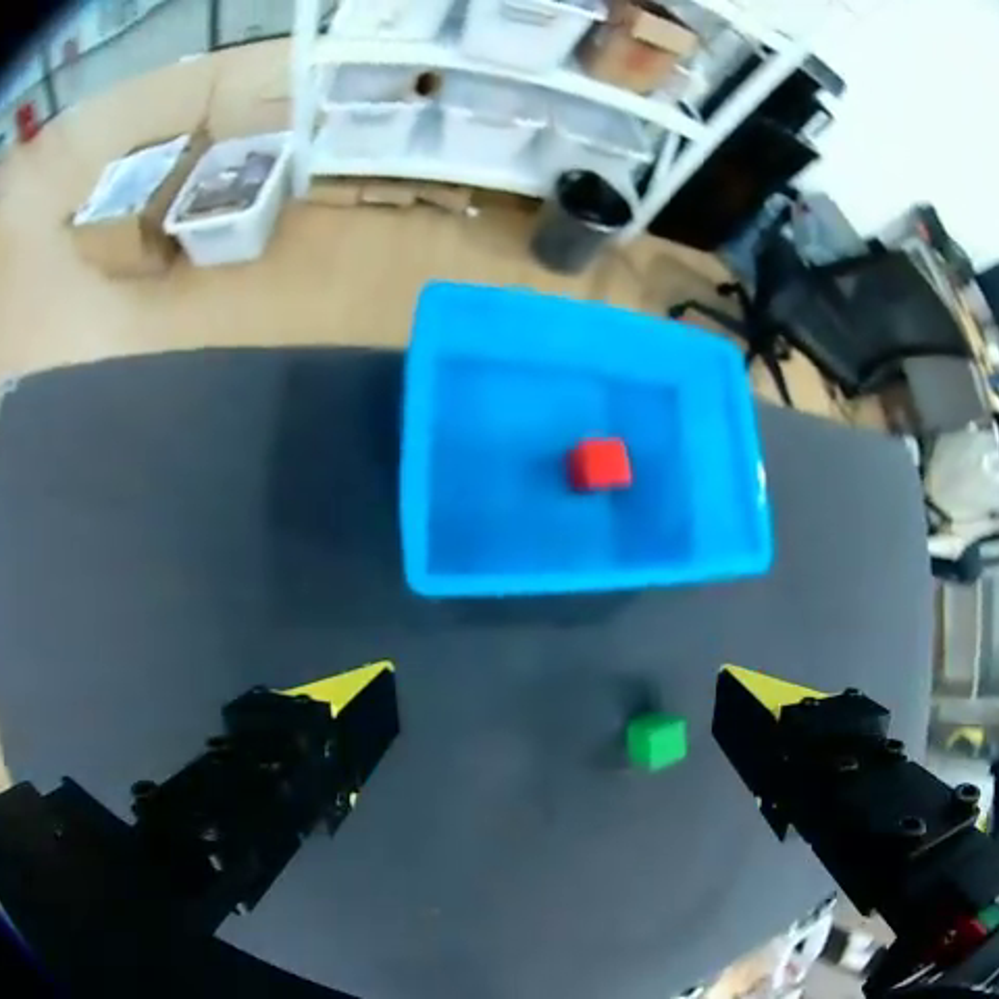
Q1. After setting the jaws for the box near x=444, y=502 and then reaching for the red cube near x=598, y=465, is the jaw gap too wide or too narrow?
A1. too wide

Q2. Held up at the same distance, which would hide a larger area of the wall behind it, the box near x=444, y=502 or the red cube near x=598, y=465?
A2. the box

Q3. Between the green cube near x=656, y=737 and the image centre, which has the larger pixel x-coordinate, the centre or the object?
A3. the object

